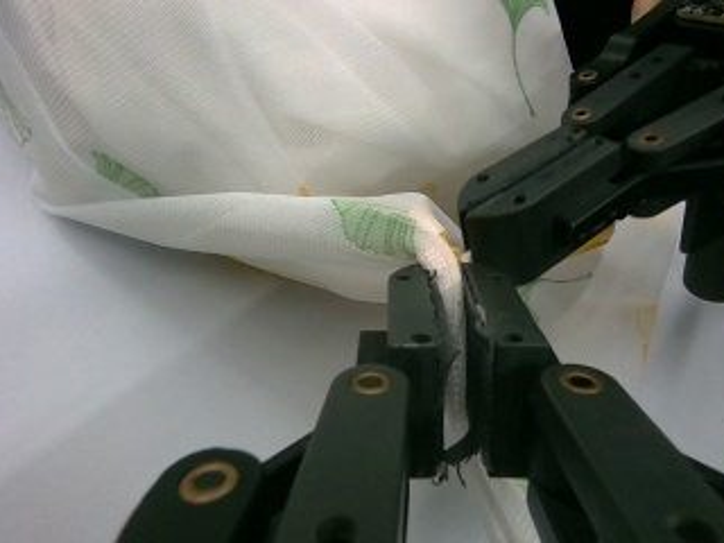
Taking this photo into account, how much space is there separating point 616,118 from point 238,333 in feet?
0.457

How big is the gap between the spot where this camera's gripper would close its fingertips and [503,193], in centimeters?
2.9

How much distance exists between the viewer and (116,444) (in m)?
0.148

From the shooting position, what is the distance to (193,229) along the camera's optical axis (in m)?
0.141

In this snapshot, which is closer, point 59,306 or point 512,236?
point 512,236

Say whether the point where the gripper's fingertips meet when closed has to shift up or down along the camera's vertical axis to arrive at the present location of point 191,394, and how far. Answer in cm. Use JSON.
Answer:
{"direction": "down", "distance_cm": 3.2}

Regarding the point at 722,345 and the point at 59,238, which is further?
the point at 722,345

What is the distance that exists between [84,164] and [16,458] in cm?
8.5

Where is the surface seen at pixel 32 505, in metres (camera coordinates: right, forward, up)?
(-0.084, 0.134, -0.061)

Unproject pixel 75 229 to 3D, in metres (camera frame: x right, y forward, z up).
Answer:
(-0.104, 0.189, 0.015)

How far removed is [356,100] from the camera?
136mm

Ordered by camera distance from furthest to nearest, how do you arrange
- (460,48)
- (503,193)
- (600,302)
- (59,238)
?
(600,302) > (59,238) > (460,48) > (503,193)

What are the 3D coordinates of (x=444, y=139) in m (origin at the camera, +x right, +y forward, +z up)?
(0.025, 0.145, 0.040)

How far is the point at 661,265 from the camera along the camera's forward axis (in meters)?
0.274

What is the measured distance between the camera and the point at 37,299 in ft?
0.553

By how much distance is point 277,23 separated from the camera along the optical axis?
129 mm

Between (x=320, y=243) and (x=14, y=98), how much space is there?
11.9 cm

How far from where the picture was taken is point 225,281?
0.634ft

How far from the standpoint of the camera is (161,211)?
0.474 ft

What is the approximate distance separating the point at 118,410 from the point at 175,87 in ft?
0.314

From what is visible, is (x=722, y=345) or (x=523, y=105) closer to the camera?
(x=523, y=105)

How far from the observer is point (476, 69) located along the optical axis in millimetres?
143

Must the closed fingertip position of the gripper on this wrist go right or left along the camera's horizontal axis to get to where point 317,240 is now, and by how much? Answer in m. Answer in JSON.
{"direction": "left", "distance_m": 0.029}

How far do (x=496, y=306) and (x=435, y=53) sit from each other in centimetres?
8.7

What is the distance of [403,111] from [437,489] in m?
0.122

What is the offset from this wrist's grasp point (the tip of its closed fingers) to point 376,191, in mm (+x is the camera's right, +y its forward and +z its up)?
(-15, 37, 32)

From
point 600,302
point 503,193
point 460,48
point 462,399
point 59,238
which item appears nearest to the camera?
point 462,399
